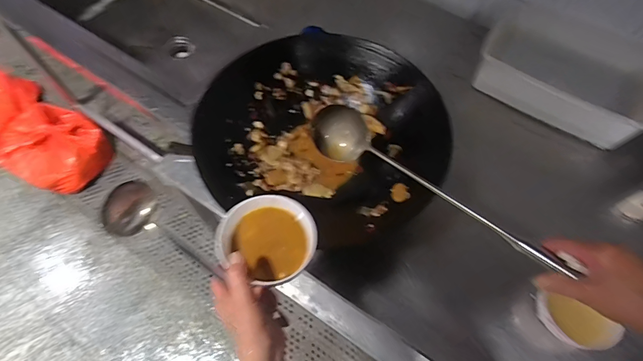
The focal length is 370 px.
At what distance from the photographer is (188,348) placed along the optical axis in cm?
116.4

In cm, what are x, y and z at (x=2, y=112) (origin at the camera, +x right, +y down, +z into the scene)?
(-107.2, -22.8, 123.7)

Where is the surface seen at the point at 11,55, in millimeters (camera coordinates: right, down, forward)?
(-1152, -465, 1370)

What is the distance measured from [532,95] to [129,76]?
82.8cm

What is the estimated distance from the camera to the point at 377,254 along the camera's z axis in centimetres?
63.4

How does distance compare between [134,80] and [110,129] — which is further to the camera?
[110,129]

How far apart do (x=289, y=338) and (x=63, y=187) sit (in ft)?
2.901

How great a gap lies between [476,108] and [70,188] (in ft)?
4.108

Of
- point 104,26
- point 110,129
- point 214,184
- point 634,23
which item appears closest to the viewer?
point 214,184

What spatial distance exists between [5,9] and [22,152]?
57.4 centimetres

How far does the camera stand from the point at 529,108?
29.51 inches

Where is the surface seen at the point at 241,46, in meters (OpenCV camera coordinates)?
(-0.262, -0.442, 1.212)

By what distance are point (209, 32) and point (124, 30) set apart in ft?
0.834

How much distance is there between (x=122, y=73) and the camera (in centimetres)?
78.2

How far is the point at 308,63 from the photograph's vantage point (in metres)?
0.746

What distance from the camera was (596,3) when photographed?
69.9 cm

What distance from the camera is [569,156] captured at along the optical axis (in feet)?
2.348

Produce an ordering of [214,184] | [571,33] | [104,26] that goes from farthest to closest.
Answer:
1. [104,26]
2. [571,33]
3. [214,184]

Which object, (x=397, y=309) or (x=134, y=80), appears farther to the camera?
(x=134, y=80)

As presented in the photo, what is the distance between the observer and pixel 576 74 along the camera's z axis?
0.794 metres

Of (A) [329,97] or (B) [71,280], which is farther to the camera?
(B) [71,280]

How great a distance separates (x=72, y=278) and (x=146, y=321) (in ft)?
0.919

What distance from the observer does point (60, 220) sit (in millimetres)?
1251
